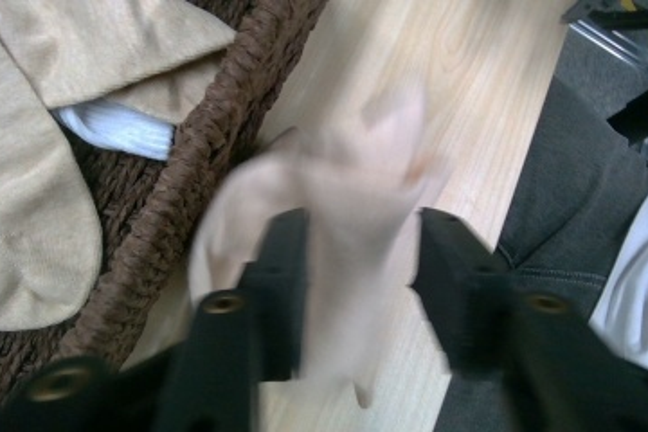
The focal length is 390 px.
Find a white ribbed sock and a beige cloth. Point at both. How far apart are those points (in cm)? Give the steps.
White ribbed sock: at (114, 130), depth ≈ 17.1 cm
Beige cloth: at (17, 180), depth ≈ 15.8 cm
Gap across the image ≈ 4.0 cm
Depth gap = 17.1 - 15.8 = 1.3 cm
Total distance = √(gap across the image² + depth gap²) = √(4.0² + 1.3²) = 4.2 cm
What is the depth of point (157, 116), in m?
0.17
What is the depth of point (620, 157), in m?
0.35
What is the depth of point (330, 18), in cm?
22.3
